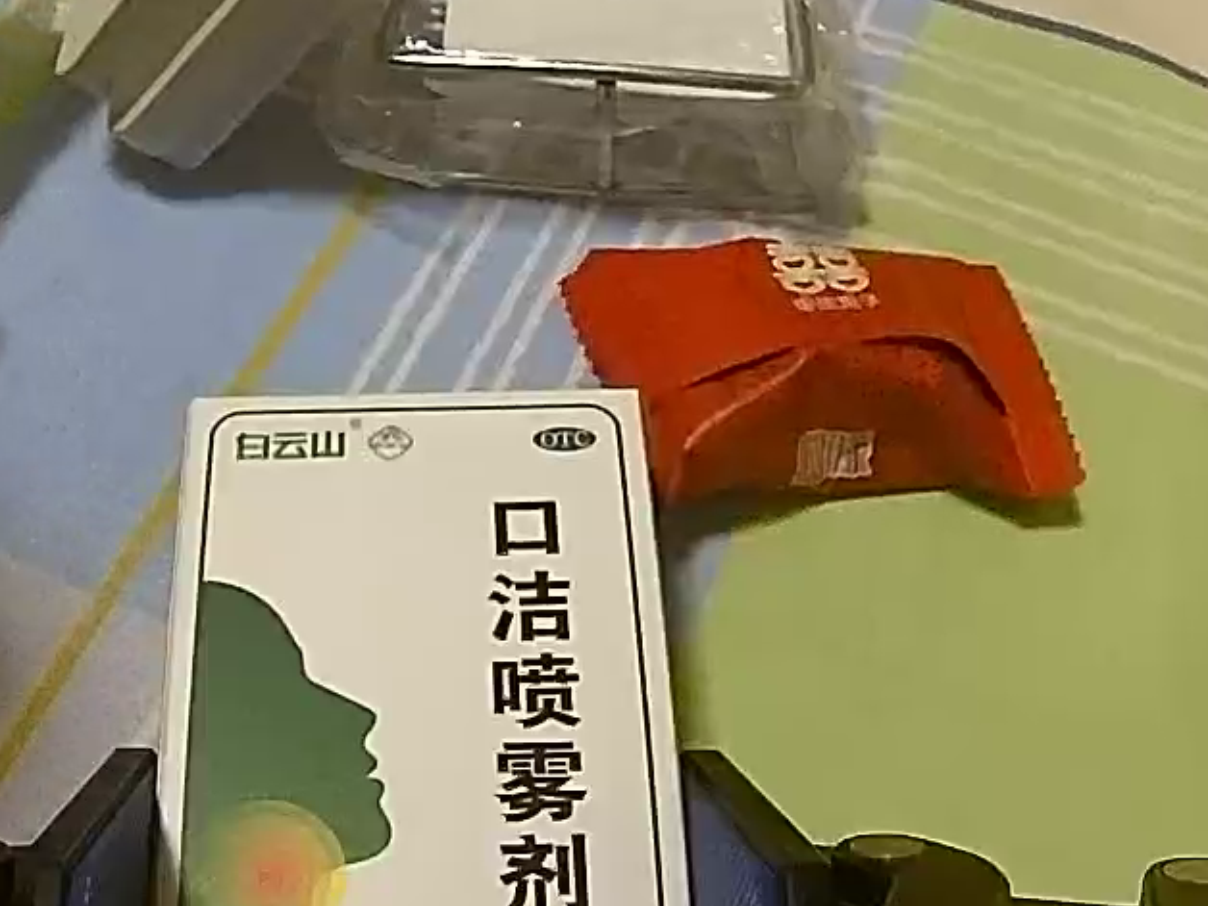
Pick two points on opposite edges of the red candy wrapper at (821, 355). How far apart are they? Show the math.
True size ≈ 3.1 cm
Endpoints: (819, 500), (824, 248)
Size in pixels = √((824 - 819)² + (500 - 248)²) = 252 px
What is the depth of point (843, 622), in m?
0.164
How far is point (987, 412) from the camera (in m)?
0.163
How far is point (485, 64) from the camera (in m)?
0.185
